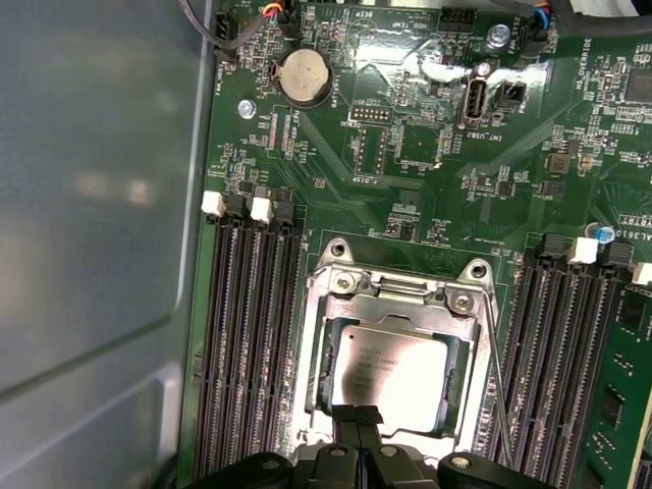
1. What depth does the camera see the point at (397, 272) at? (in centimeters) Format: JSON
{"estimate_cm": 16.0}
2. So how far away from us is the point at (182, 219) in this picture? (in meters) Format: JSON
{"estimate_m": 0.169}
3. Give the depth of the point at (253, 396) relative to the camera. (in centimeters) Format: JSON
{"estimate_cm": 17.9}
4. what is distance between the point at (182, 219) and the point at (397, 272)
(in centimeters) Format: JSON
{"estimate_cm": 9.2}
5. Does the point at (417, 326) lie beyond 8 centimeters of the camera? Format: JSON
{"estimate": true}
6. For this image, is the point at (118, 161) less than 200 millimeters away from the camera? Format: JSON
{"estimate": true}
